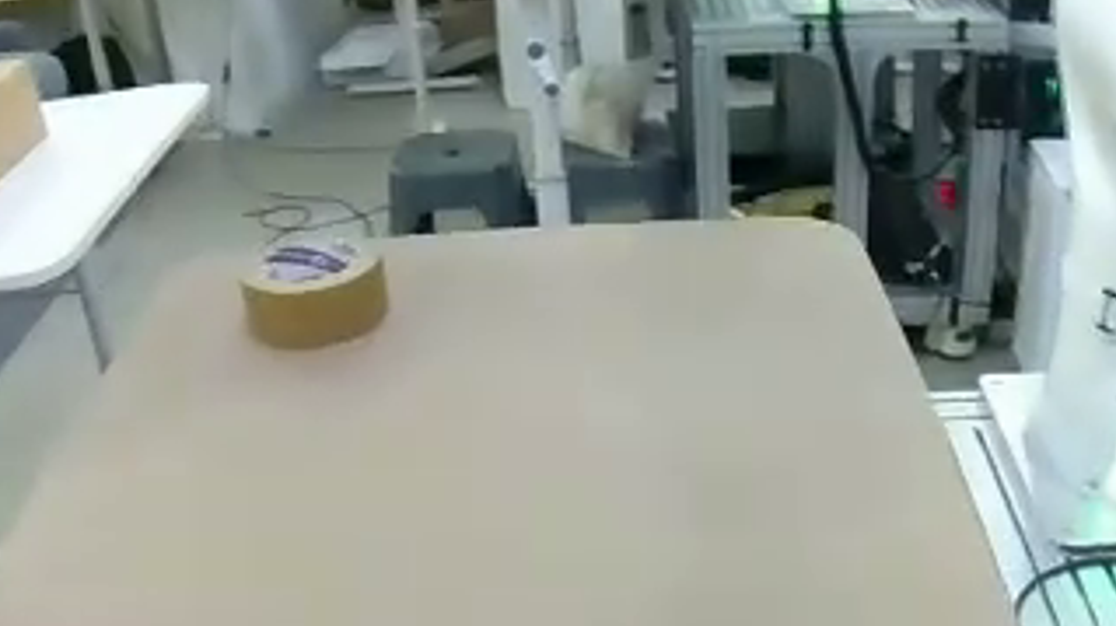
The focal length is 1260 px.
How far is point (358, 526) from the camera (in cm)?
75.0
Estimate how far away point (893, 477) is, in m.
0.732
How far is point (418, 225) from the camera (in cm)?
275.5
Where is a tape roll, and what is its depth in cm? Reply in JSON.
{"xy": [313, 295], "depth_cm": 92.0}
